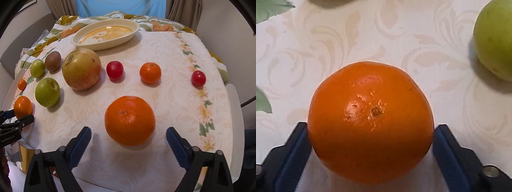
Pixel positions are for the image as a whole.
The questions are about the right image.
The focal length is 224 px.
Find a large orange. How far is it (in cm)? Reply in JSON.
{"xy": [371, 120], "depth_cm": 8.5}
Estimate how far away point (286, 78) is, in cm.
14.5
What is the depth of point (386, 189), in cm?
11.0
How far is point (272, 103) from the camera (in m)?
0.14
